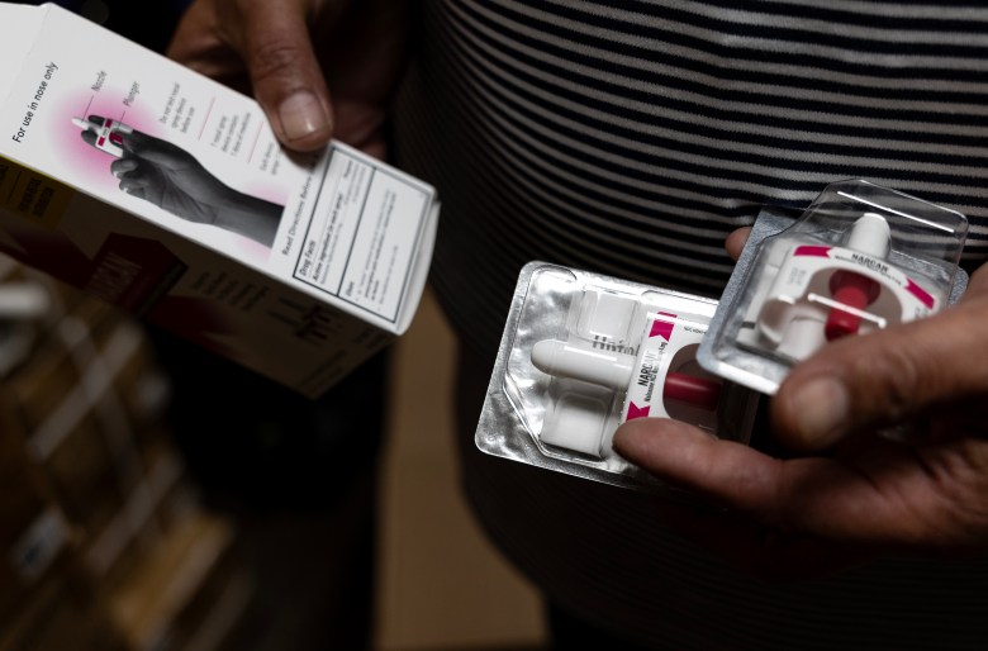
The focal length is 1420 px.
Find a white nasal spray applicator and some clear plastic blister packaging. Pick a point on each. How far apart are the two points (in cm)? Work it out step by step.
White nasal spray applicator: pixel (618, 371), depth ≈ 45.1 cm
Clear plastic blister packaging: pixel (601, 374), depth ≈ 45.1 cm
Gap across the image ≈ 0.6 cm
Depth gap = 45.1 − 45.1 = 0.0 cm
Distance = √(gap across the image² + depth gap²) = √(0.6² + 0.0²) = 0.6 cm
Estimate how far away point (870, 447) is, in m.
0.429
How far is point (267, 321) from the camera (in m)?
0.498
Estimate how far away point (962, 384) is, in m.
0.383
